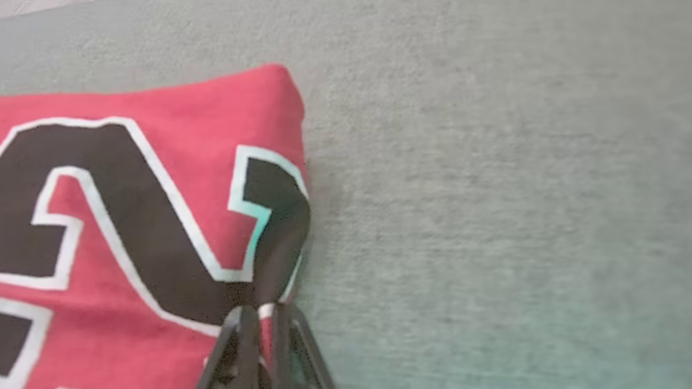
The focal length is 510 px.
In this picture, how far from the camera is point x=280, y=316?
around 90mm

Does point x=324, y=233 or point x=621, y=28 sit farther from the camera?
point x=621, y=28

What depth would a depth sensor at the camera report for point x=124, y=204?
around 95mm

Point x=235, y=280 — depth?
around 94mm

How much is the distance from point x=124, y=204 to point x=280, y=316?
around 38mm

Find how much deeper point x=459, y=144 is than point x=197, y=352 in this image.
around 51mm

